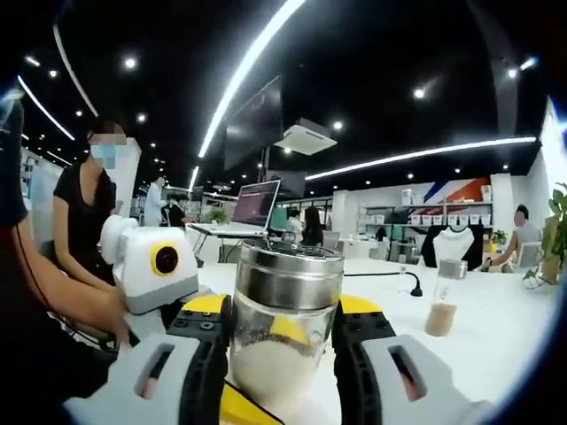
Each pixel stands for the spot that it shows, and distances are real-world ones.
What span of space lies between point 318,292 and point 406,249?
5.241m

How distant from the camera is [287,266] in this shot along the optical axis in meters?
0.077

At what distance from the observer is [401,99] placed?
2.052 m

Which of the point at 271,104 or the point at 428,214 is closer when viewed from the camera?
the point at 271,104

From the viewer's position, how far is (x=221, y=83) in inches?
89.57

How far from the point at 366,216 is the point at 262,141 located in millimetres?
5535

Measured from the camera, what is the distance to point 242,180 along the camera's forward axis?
232.94 inches

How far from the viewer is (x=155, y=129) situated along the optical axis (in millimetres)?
3492

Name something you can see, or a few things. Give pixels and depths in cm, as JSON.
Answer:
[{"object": "brushed steel cap", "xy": [289, 280], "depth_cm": 7.6}]

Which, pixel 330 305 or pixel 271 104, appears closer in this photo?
pixel 330 305

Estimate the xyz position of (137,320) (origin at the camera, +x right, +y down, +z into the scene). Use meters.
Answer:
(-0.109, 0.082, 0.092)

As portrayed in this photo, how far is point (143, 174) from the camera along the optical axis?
5025 mm

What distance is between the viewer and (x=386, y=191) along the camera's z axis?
5187mm

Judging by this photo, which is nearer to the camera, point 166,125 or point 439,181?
point 166,125

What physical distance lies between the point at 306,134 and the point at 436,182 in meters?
4.042

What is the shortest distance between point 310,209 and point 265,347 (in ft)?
7.990

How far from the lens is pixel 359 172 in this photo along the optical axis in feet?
17.576

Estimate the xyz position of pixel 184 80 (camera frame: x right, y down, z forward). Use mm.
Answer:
(-1514, -2068, 2084)
